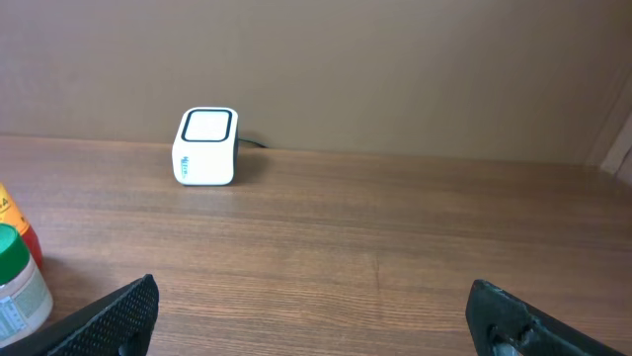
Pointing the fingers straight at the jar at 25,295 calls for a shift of 215 mm to the left and 107 mm down.
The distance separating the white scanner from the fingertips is 426 mm.
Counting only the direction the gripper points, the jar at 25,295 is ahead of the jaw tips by 106 mm.
